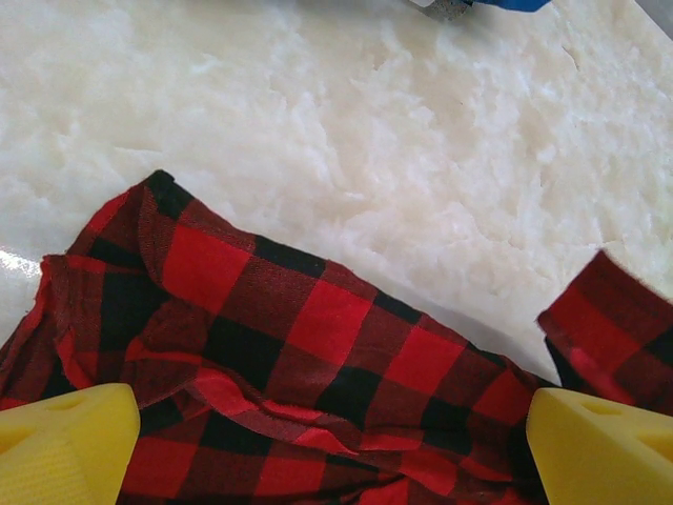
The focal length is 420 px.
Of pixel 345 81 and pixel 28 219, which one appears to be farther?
pixel 345 81

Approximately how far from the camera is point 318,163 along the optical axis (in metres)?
0.264

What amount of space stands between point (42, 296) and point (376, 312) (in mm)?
170

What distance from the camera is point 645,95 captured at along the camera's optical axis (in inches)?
16.76

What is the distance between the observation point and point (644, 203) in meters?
0.415

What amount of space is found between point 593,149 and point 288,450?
375mm

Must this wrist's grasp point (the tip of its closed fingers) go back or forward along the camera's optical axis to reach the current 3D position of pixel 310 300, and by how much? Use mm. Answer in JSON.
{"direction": "forward", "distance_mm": 134}

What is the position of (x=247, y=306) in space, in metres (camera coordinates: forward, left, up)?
(0.223, 0.044, -0.027)

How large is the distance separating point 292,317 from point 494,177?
0.675 ft

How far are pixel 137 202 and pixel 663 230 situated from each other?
1.629 ft

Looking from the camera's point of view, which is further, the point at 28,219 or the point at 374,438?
the point at 374,438

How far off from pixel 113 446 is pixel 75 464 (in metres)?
0.013

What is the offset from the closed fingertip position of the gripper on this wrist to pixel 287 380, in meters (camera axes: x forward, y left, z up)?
(0.128, 0.023, -0.032)

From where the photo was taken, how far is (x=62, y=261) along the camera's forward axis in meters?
0.187

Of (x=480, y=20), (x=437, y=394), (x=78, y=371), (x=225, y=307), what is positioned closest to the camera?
(x=78, y=371)

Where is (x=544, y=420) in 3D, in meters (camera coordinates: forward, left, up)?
(0.088, -0.046, -0.035)

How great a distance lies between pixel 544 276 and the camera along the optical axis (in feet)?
1.139

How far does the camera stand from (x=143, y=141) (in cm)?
22.1

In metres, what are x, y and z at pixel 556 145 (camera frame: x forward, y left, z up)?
(0.362, -0.201, 0.097)

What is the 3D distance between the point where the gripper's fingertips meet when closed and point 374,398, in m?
0.177

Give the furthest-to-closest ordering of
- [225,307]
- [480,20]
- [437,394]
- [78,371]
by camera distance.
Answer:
1. [480,20]
2. [437,394]
3. [225,307]
4. [78,371]

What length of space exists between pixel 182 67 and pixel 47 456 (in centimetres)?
21.9

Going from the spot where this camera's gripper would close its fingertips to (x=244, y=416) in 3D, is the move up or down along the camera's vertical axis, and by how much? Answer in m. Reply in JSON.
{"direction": "down", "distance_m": 0.046}

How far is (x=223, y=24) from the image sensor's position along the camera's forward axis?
242 millimetres

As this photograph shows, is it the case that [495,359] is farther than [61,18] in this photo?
Yes

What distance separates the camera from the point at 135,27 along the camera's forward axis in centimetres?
22.2

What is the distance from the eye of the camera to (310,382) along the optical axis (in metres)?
0.229
